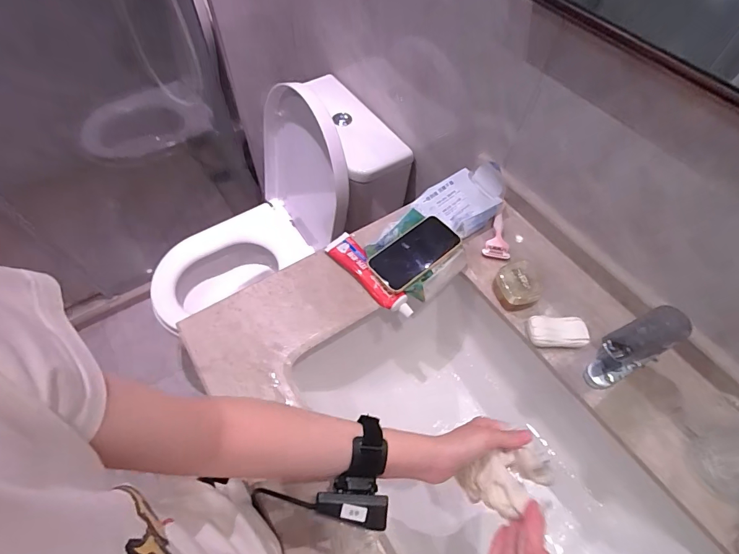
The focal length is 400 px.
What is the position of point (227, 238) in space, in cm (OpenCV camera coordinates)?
(-45.4, -12.2, 127.9)

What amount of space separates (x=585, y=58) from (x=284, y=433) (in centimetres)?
56.3

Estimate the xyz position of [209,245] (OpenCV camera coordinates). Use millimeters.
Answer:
(-498, -99, 1246)

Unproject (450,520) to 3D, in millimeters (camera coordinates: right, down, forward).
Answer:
(120, 363, 597)

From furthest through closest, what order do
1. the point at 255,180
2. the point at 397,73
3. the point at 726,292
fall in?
the point at 255,180
the point at 397,73
the point at 726,292

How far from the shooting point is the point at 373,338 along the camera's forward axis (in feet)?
2.158

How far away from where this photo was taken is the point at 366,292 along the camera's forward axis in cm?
61.8

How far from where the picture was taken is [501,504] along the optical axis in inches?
15.97

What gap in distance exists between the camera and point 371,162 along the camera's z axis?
40.38 inches

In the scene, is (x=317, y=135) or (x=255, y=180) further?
(x=255, y=180)

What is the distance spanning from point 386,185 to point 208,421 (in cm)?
78.3

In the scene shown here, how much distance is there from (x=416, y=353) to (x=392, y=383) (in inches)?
2.83

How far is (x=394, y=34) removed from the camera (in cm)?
109.1

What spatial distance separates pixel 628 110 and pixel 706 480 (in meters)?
0.471

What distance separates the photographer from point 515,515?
0.399 m

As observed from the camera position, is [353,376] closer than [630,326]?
No

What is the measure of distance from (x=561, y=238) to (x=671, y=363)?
0.813ft

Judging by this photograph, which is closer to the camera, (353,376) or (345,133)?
(353,376)

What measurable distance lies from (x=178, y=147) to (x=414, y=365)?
159.7 centimetres

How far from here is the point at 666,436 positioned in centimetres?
51.6

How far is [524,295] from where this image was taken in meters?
0.595

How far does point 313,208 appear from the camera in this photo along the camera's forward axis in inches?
50.67

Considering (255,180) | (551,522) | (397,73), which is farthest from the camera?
(255,180)
